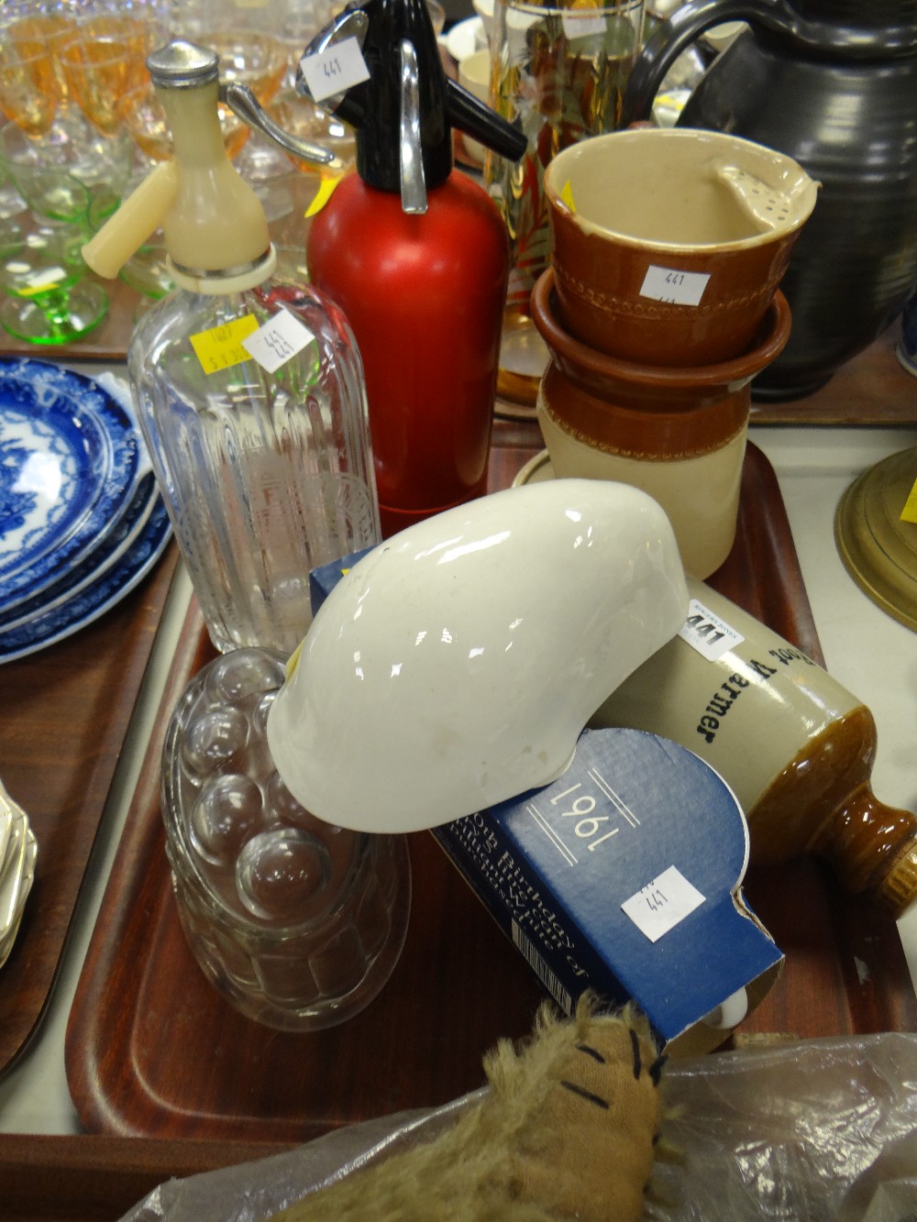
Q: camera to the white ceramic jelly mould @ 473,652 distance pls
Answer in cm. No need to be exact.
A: Around 47 cm.
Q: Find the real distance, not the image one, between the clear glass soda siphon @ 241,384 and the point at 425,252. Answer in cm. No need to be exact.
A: Estimated: 11 cm.
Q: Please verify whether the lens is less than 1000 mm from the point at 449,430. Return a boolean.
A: true
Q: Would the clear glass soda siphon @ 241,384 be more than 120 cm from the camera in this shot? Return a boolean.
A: false
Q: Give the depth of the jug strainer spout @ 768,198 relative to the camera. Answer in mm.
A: 592 mm.
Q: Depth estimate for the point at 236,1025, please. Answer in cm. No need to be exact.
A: Roughly 55 cm.
